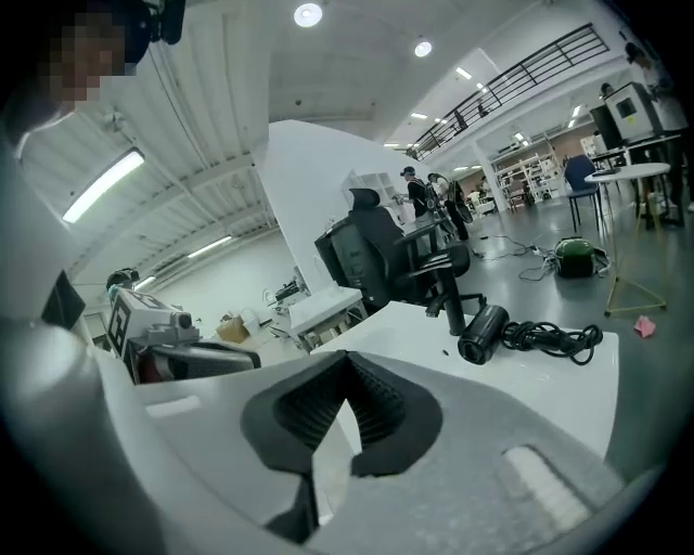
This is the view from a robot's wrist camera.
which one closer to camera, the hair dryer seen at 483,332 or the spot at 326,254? the hair dryer seen at 483,332
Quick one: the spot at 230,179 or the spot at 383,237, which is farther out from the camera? the spot at 230,179
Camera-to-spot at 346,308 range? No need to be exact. 1.0 m
